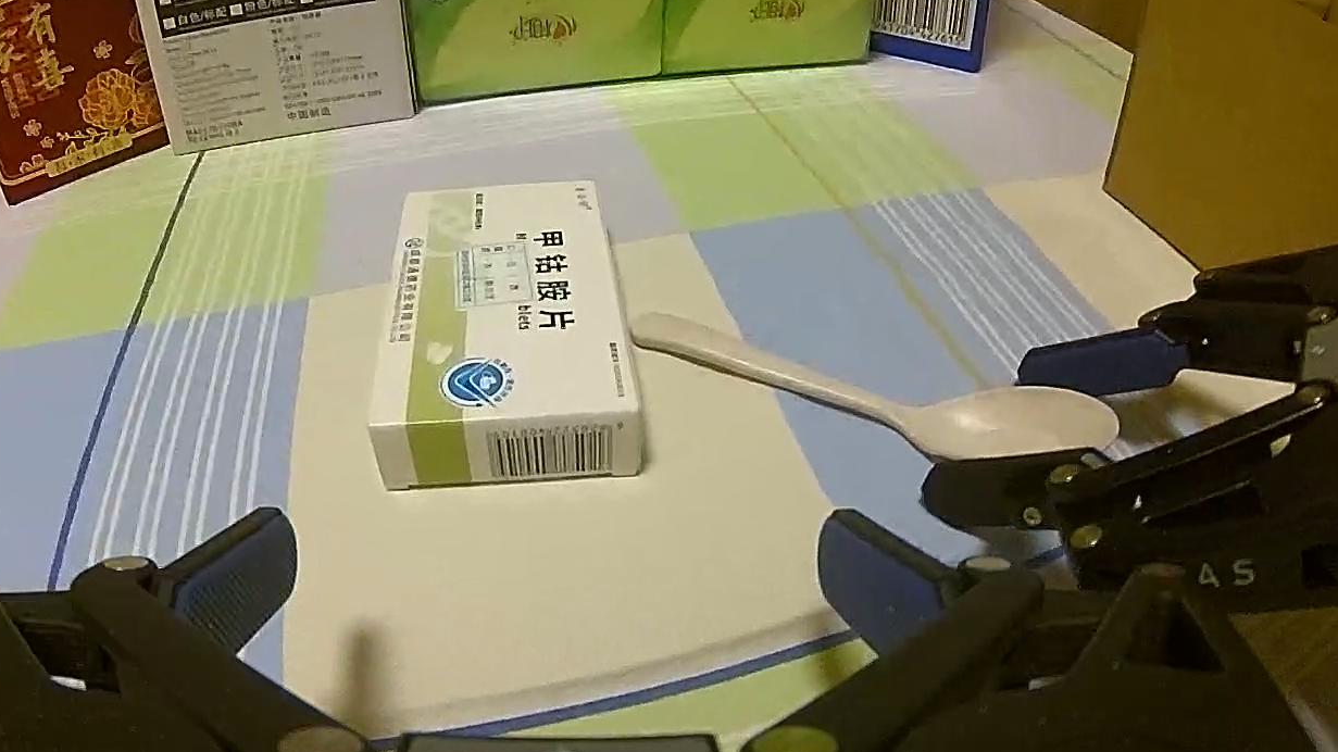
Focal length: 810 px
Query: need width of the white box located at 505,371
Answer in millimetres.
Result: 68 millimetres.
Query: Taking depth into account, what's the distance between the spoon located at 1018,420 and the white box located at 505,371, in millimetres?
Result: 145 millimetres.
